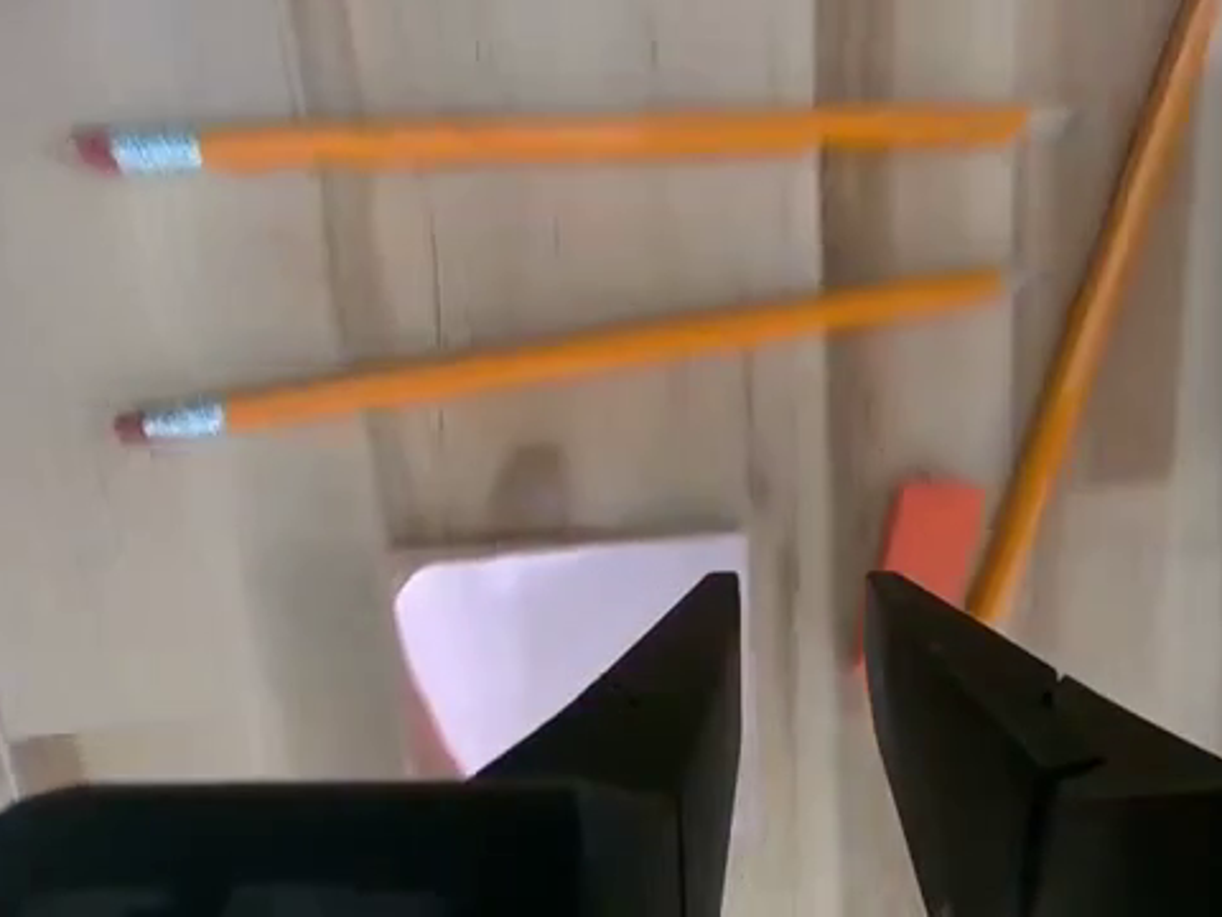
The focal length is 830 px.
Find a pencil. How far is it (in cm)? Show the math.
Pixel: (390, 385)
Opposite edges: (115, 432), (1002, 284)
Size in pixels = sqrt((1002 - 115)^2 + (432 - 284)^2) = 899 px
Real size ≈ 18.5 cm
Distance = focal length * real size / size in pixels = 830 * 18.5 / 899 = 17.1 cm
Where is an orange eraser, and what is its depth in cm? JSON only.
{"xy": [938, 526], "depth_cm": 19.2}
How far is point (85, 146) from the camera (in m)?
0.15
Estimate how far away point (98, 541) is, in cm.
16.3
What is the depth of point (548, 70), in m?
0.16
